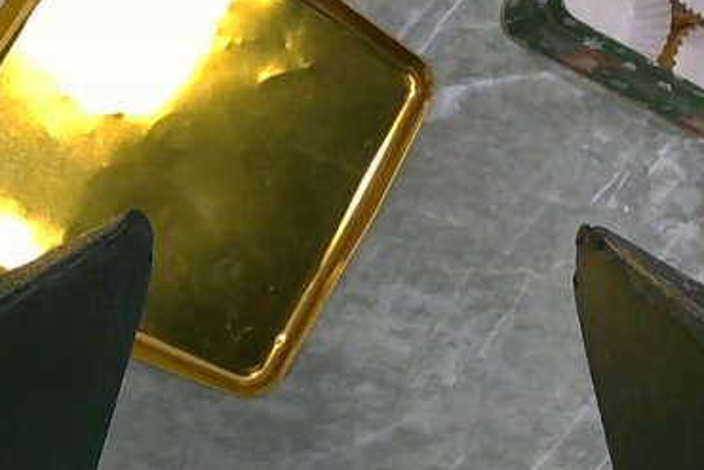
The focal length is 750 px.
- How should the gripper move laterally to line up with the tray @ [160, 69]: to the right or to the left?
= left
- Is a 0.2m forward movement of the gripper going to overshoot the tray @ [160, 69] with the fingertips?
= Yep.
